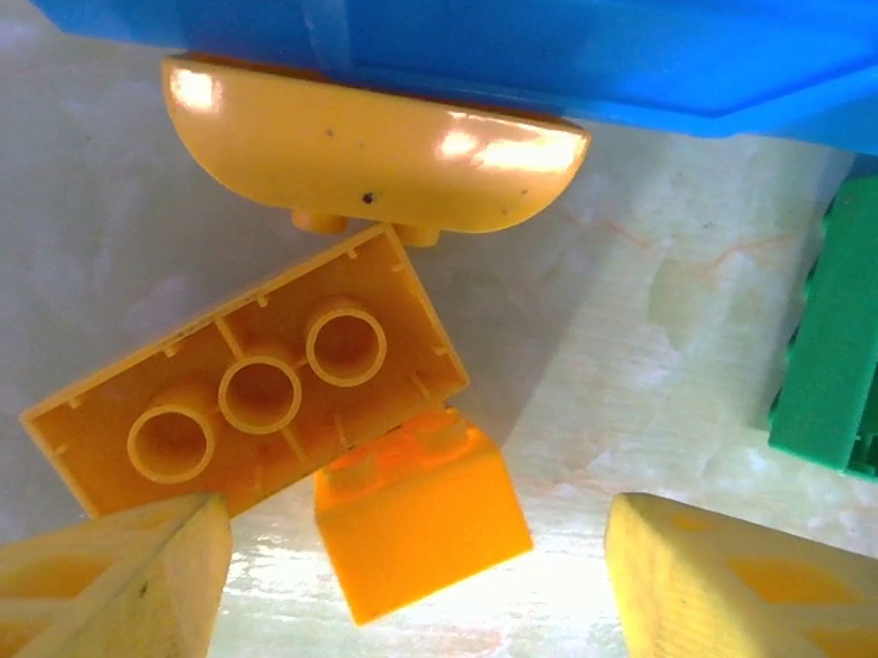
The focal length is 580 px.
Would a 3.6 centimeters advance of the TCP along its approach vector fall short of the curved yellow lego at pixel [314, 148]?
No.
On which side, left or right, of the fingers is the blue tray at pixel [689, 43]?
Right.
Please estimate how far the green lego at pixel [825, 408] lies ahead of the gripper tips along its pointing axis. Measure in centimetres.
2.6 centimeters.
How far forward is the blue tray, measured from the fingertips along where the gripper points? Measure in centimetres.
1.8 centimeters.
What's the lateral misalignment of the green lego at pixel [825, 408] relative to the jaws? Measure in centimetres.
Right 8.5 centimeters.
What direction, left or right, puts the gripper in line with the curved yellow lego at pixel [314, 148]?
Left.
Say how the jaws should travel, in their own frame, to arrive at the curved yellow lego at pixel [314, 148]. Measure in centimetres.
Left 1.6 centimeters, up 5.1 centimeters, forward 1.7 centimeters.
